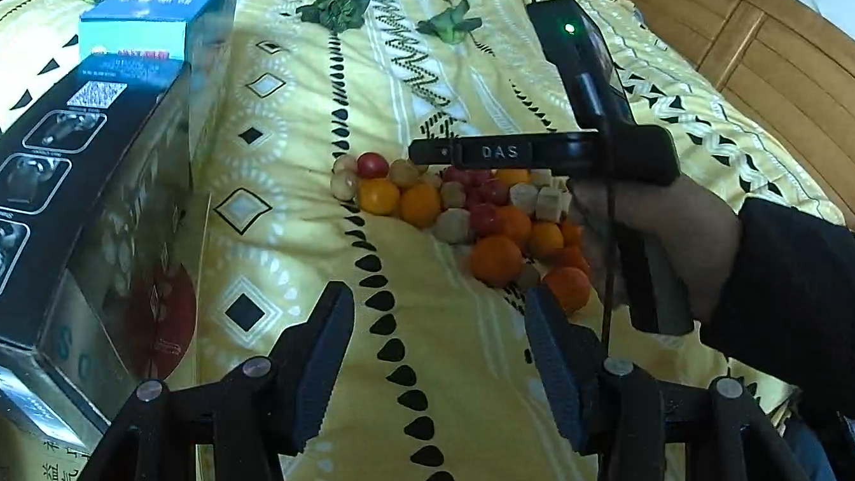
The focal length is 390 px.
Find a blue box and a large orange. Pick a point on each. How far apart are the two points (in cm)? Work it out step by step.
Blue box: pixel (177, 13), depth: about 17.5 cm
Large orange: pixel (495, 261), depth: about 30.2 cm
Offset across the image: about 25.5 cm
Depth offset = 30.2 - 17.5 = 12.7 cm
Distance = sqrt(offset across the image^2 + depth offset^2) = sqrt(25.5^2 + 12.7^2) = 28.5 cm
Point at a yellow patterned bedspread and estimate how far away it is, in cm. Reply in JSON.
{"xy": [439, 479], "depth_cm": 17.1}
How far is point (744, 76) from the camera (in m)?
0.843
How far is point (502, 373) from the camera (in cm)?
23.6
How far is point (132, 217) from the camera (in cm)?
11.9
